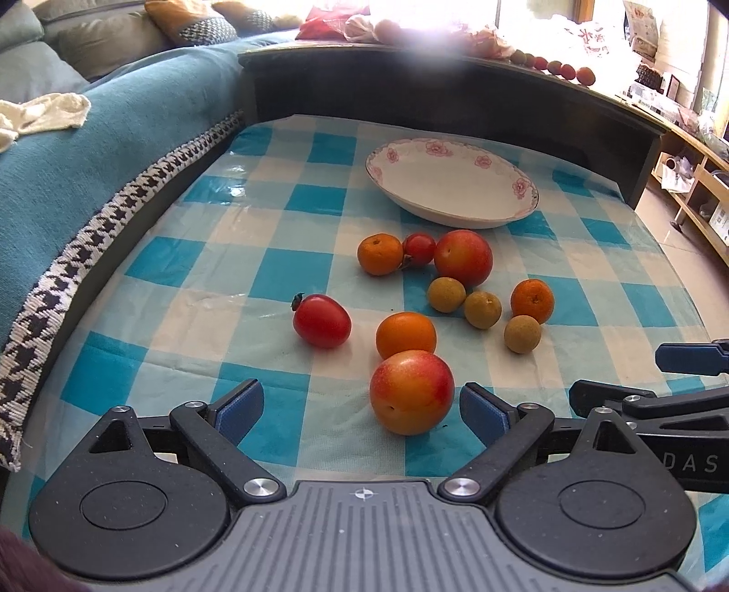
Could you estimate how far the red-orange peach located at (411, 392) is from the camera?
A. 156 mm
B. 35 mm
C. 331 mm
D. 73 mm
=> A.
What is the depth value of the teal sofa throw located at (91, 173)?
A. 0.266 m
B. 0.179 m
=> B.
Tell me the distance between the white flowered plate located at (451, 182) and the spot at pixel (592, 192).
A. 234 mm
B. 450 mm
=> A.
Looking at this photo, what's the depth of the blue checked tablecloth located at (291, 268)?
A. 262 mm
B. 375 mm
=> A.
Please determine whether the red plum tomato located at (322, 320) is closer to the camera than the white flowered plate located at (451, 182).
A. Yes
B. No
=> A.
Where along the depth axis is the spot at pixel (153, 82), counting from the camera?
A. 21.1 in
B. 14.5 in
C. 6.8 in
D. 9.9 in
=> D.
